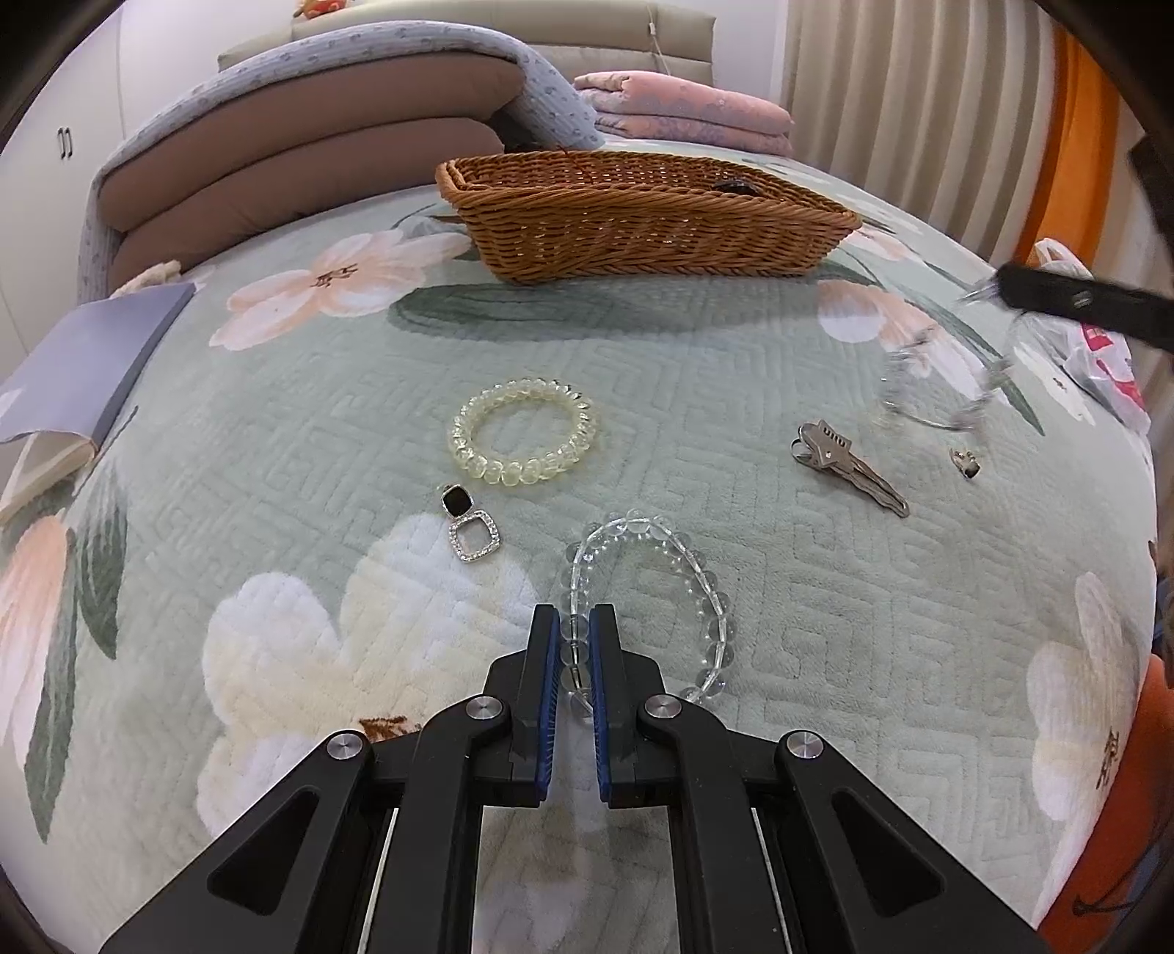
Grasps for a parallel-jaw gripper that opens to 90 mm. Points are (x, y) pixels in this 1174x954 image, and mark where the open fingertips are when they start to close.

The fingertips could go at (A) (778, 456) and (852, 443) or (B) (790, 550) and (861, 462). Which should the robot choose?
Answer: A

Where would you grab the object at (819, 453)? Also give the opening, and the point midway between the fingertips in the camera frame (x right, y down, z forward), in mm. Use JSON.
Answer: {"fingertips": [[818, 520], [838, 418]], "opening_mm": 64, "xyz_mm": [99, -15, 157]}

